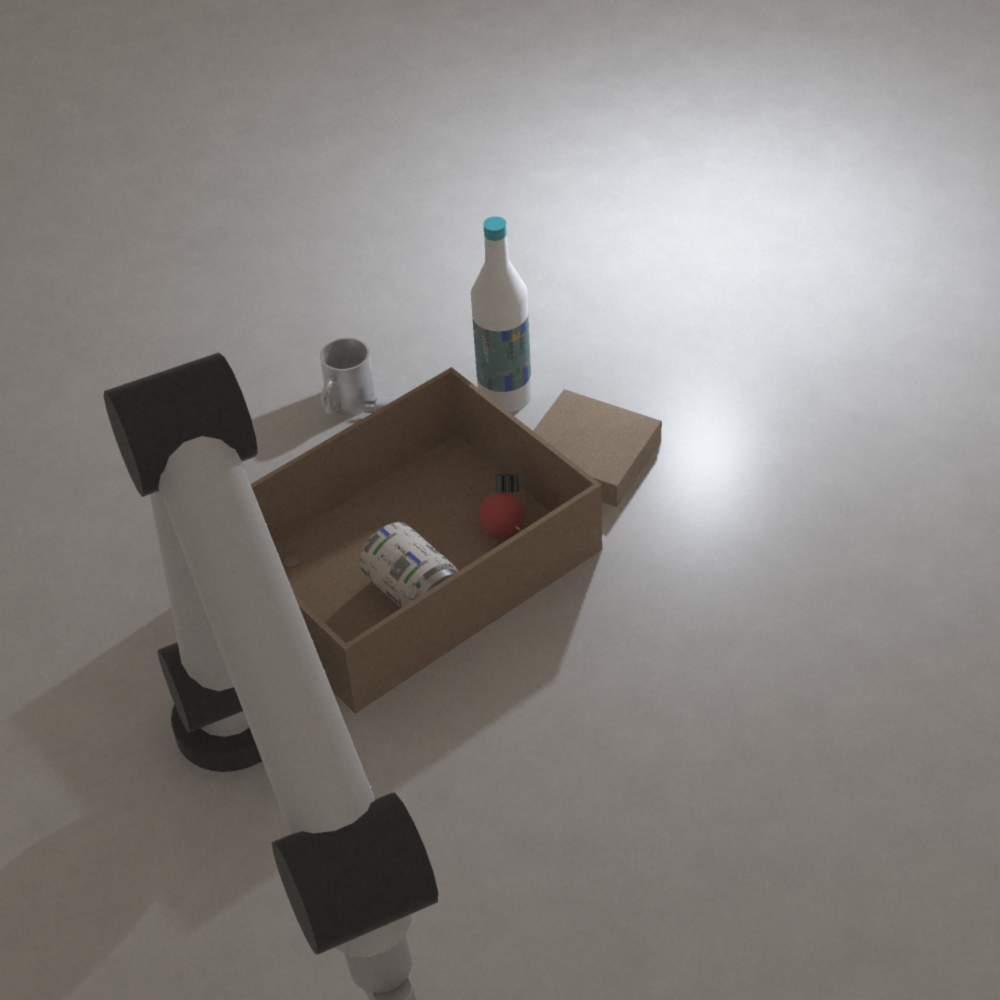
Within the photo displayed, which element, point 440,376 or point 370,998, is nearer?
point 370,998

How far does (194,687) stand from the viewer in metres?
2.140

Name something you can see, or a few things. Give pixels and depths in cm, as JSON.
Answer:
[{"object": "gear", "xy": [507, 483], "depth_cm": 243.5}, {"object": "box", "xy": [601, 440], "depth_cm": 253.1}]

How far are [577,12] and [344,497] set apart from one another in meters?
1.248

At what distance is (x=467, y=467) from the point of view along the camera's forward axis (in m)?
2.560

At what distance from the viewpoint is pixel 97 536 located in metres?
2.506

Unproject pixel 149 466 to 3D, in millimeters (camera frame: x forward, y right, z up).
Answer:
(1714, -318, 30)

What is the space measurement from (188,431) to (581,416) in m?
0.937

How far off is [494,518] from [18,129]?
1.276 meters

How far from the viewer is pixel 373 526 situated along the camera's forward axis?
8.173ft

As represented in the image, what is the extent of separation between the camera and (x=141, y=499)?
2551 mm

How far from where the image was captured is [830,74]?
3181mm

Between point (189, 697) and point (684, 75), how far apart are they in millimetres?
1566

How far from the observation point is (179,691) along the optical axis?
2.135 metres

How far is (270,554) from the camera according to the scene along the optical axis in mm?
1704

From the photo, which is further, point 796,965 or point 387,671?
point 387,671

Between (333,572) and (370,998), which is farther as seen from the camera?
(333,572)

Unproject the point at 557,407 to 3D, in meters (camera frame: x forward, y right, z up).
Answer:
(2.580, 0.078, 0.126)
